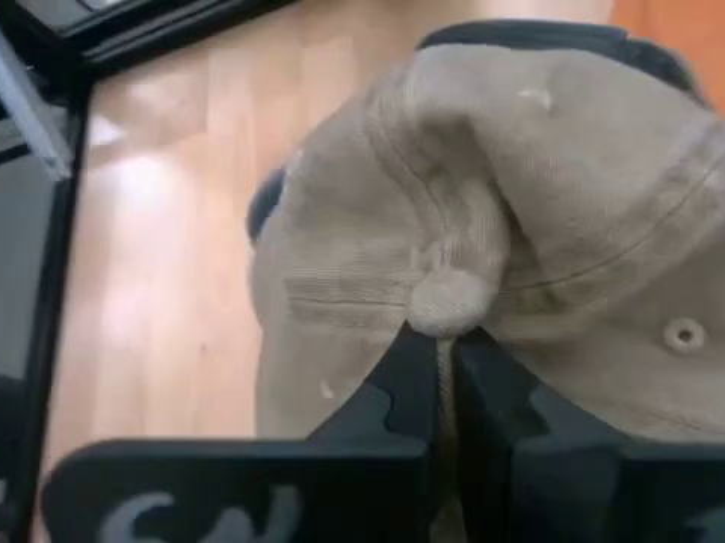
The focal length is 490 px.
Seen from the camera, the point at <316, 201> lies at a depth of 5.0 inches.
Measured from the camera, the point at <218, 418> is 13.3 inches away.
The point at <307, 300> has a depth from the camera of 5.1 inches.
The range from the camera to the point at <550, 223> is 4.1 inches.
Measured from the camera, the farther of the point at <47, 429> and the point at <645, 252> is the point at <47, 429>.
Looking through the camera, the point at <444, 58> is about 4.5 inches away.
